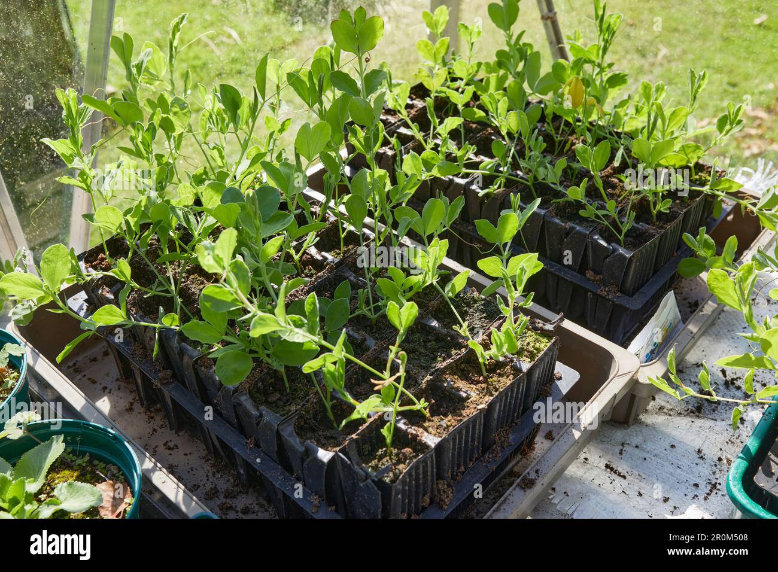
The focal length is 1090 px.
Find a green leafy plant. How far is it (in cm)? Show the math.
Pixel: (610, 204)
Edges: (582, 144), (622, 245)
Apparent span = √((622 − 582)² + (245 − 144)²) = 109 px
True span ≈ 11.2 cm
Depth = focal length × true span ÷ apparent span = 1090 × 11.2 ÷ 109 = 112.0 cm
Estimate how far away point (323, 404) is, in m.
0.966
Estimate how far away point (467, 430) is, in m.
0.946
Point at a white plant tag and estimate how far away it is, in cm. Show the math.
Pixel: (658, 330)
Edges: (638, 358), (674, 294)
Apparent span = √((674 − 638)² + (358 − 294)²) = 73 px
True span ≈ 7.5 cm
Depth = focal length × true span ÷ apparent span = 1090 × 7.5 ÷ 73 = 112.0 cm
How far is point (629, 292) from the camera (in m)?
1.138
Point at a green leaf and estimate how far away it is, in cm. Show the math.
Pixel: (38, 463)
Edges: (24, 489), (61, 435)
Apparent span = √((61 − 24)² + (489 − 435)²) = 65 px
True span ≈ 5.4 cm
Depth = focal length × true span ÷ apparent span = 1090 × 5.4 ÷ 65 = 90.6 cm
